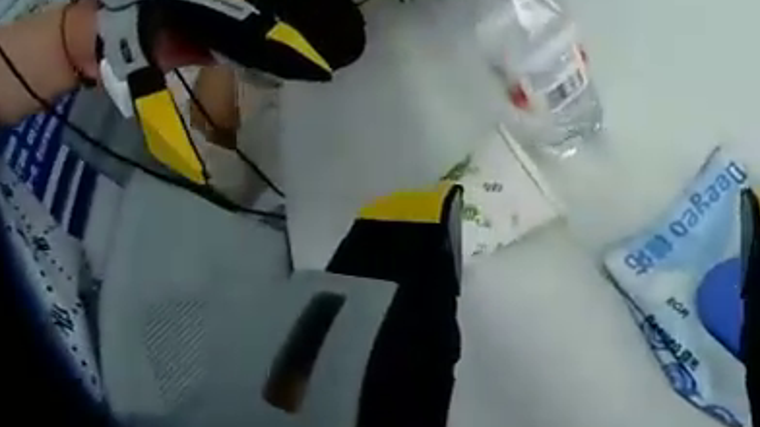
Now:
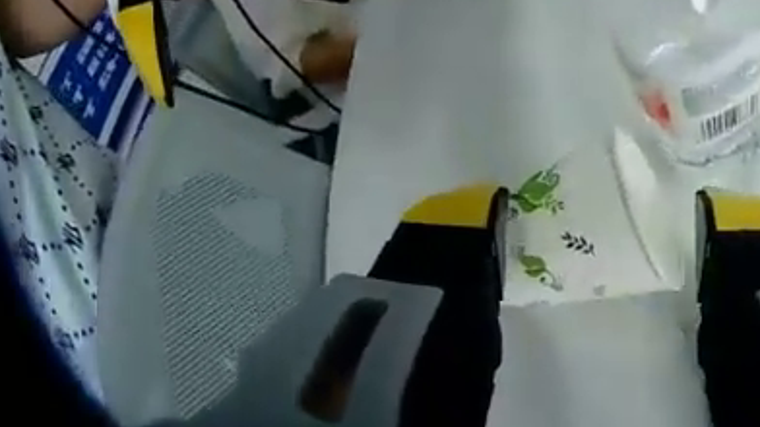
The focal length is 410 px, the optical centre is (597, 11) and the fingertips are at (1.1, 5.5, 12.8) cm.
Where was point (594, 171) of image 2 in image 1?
[493, 143]
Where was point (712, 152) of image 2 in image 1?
[559, 121]
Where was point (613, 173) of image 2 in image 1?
[505, 143]
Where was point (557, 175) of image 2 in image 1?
[470, 155]
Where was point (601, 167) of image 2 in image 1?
[498, 140]
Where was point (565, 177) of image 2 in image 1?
[474, 152]
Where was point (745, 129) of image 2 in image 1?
[574, 101]
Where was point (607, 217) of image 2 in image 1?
[508, 167]
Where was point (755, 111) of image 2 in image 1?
[576, 89]
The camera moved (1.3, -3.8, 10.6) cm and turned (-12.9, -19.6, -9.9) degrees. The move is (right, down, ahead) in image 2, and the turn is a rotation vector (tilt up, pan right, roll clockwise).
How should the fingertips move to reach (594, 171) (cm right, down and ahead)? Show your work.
In image 1: (493, 143)
Lens distortion: small
Corrected for the turn = (493, 143) rotated by (12.9, 19.6, 9.9) degrees = (625, 37)
Disparity in y = 37 − 171 = -134 px
Pixels from centre = 37 − 11 = 26 px
Depth = (focal length × move down − pixels from centre × move ahead) / disparity = (410 × (-3.8) − 26 × 10.6) / (-134) = (-1558 − 275.6) / (-134) = -1833.6 / (-134) = 13.7 cm
Right of the camera ≈ -0.1 cm
Down from the camera ≈ 5.6 cm
From the fingertips = (right, down, depth) − fingertips = (-0.1, 5.6, 13.7) − (1.1, 5.5, 12.8) = (-1.2, 0.1, 0.9) cm
Would the fingertips close on that exact spot? maybe
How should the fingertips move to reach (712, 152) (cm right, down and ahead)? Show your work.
In image 1: (559, 121)
Lens distortion: small
Corrected for the turn = (559, 121) rotated by (12.9, 19.6, 9.9) degrees = (690, 31)
Disparity in y = 31 − 152 = -121 px
Pixels from centre = 31 − 11 = 20 px
Depth = (focal length × move down − pixels from centre × move ahead) / disparity = (410 × (-3.8) − 20 × 10.6) / (-121) = (-1558 − 212) / (-121) = -1770 / (-121) = 14.6 cm
Right of the camera ≈ 4.4 cm
Down from the camera ≈ 5.4 cm
From the fingertips = (right, down, depth) − fingertips = (4.4, 5.4, 14.6) − (1.1, 5.5, 12.8) = (3.3, -0.1, 1.8) cm
Would the fingertips close on that exact spot? no
